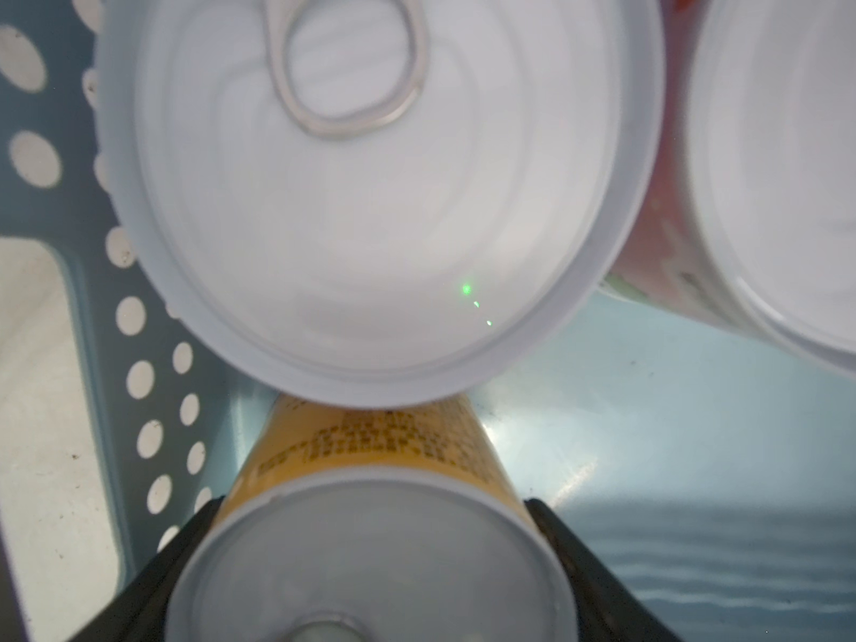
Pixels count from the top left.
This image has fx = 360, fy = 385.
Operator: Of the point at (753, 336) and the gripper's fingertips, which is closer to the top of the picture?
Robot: The point at (753, 336) is closer to the top edge than the gripper's fingertips.
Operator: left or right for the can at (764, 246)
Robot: Right!
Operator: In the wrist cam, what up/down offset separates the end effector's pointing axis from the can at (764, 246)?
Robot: I'd say 73 mm up.
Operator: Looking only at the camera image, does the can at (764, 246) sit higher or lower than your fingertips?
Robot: The can at (764, 246) is higher in the camera image.
